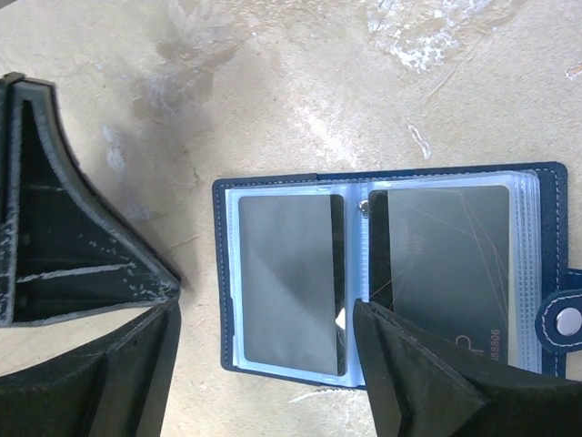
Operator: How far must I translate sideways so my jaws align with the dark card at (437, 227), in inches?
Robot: right by 2.8
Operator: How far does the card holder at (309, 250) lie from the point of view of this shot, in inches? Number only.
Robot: 7.7
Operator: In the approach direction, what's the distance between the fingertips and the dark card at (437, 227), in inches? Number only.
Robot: 1.1
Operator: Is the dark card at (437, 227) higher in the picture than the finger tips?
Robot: yes
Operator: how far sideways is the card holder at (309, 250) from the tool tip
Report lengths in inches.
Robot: right by 0.8
